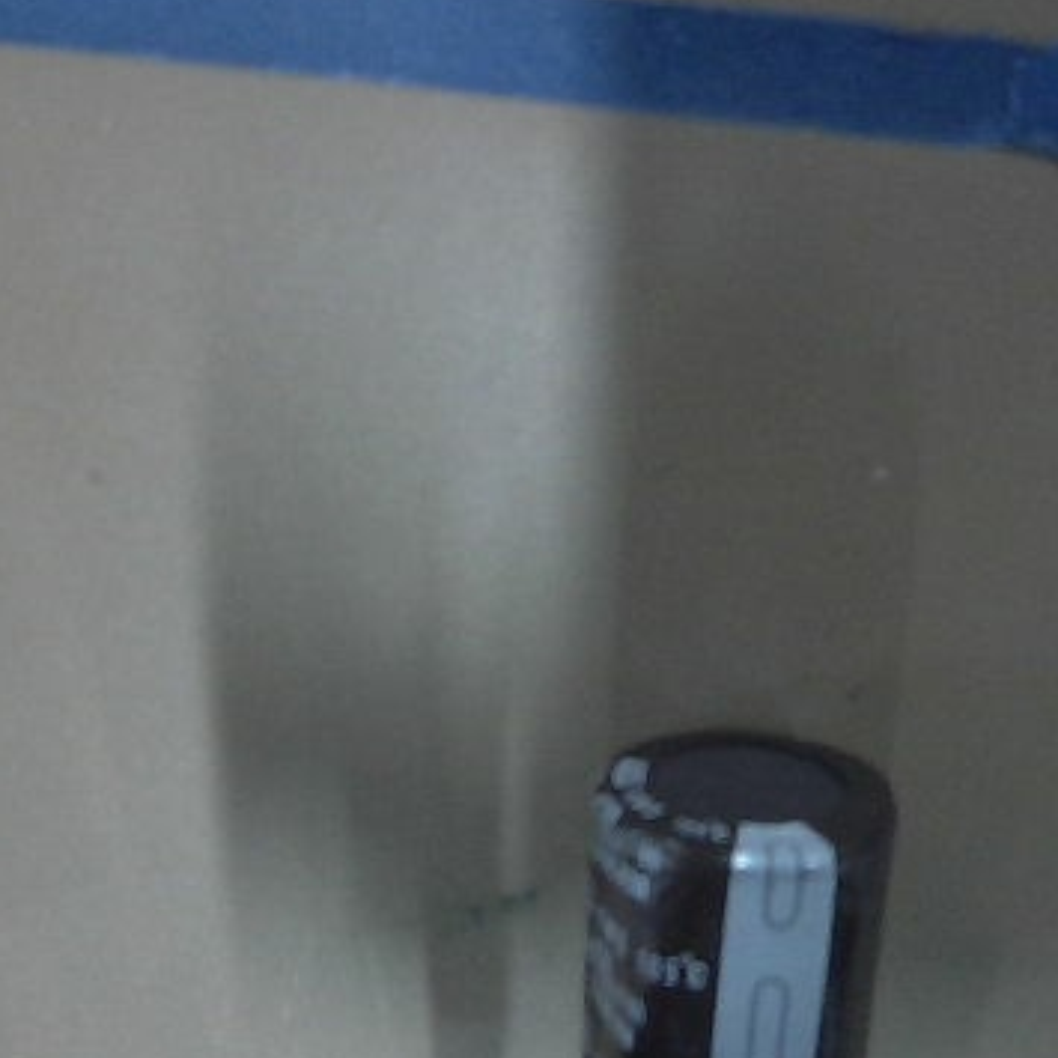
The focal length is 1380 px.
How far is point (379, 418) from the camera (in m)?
0.143
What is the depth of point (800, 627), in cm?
14.7
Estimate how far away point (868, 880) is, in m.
0.128
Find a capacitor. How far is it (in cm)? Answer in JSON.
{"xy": [743, 847], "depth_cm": 12.4}
